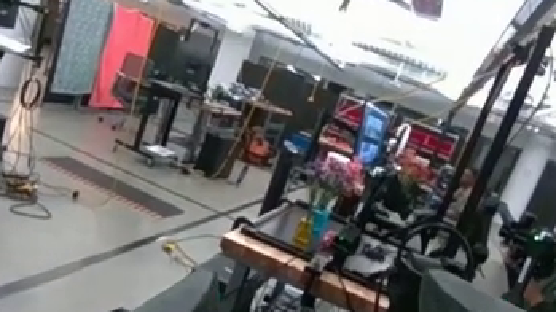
<question>Let me know the depth of pixel (214, 118). Measure in m. Digits only.</question>
<answer>5.97</answer>
<question>Tell me if pixel (215, 230) is nearer to the camera than 2m.</question>
<answer>no</answer>
<question>Estimate the camera's range to pixel (29, 271). Measure in m. Digits only.</question>
<answer>2.77</answer>
<question>When you look at this picture and think about how far things are from the camera, which would you say is nearer, pixel (384, 72) or pixel (160, 279)?</question>
<answer>pixel (160, 279)</answer>
<question>What's the depth of pixel (85, 131) in this frame (m)? Digits only.</question>
<answer>6.07</answer>
<question>Give me the range from the camera to pixel (364, 35). Measure in m. Digits only.</question>
<answer>5.38</answer>
<question>Checking: how far is pixel (364, 35) from pixel (85, 131) (m)? Digits only.</question>
<answer>3.33</answer>
